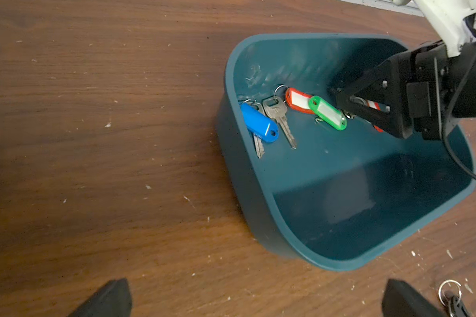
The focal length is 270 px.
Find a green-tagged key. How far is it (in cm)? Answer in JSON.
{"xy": [320, 107], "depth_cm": 28.0}
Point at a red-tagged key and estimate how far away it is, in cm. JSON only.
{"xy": [296, 97], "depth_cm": 27.5}
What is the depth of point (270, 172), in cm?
24.1
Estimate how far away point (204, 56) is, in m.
0.27
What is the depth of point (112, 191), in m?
0.18
